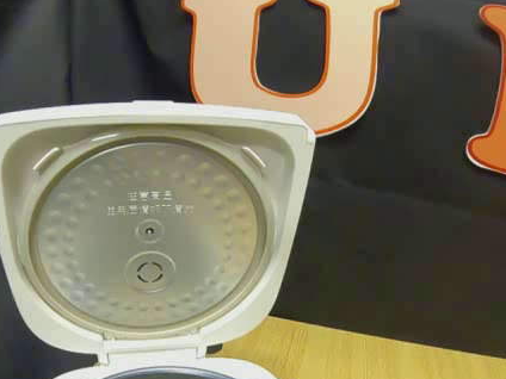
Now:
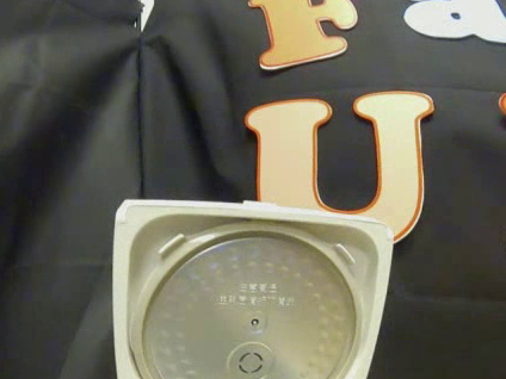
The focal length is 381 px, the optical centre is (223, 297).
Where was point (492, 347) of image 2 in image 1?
[434, 254]
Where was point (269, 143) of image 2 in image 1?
[205, 24]
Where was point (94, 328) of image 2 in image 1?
hidden
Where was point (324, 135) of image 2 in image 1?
[267, 17]
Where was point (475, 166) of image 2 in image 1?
[439, 62]
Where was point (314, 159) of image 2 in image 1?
[254, 40]
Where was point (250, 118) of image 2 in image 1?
[187, 0]
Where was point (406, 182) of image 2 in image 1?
[356, 71]
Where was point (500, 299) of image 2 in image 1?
[449, 207]
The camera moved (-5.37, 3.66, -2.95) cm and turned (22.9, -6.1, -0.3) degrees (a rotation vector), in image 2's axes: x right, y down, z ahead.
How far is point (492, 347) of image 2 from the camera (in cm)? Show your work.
Match in image 1: (434, 254)
Lens distortion: too large to triangulate
Depth by eye ≈ 50.0 cm
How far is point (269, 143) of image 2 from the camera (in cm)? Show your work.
Match in image 1: (205, 24)
Lens distortion: too large to triangulate
Depth by eye ≈ 64.6 cm
